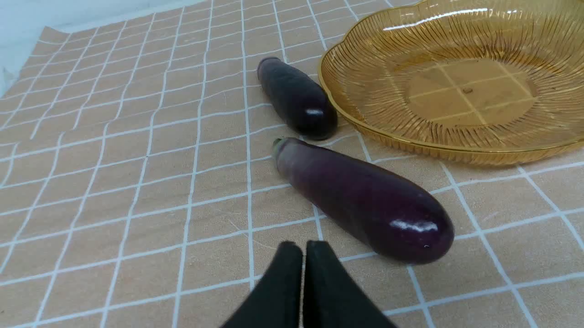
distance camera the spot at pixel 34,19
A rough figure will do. Roughly 70 cm.
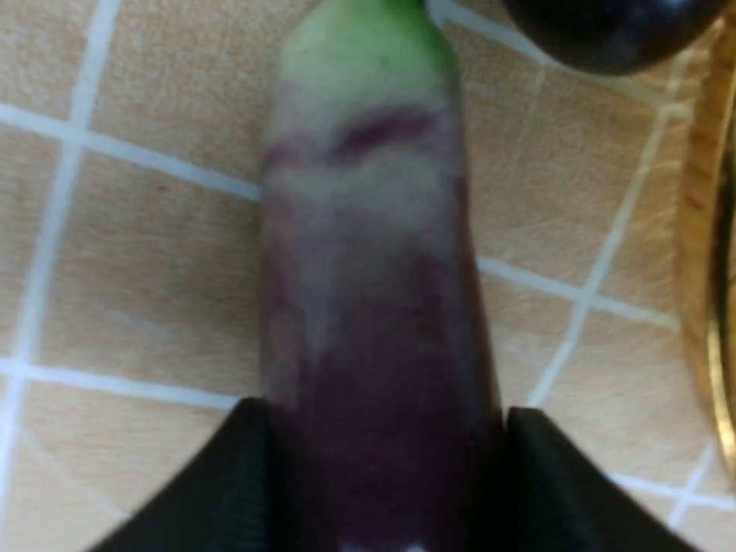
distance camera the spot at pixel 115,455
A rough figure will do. Roughly 12 cm.
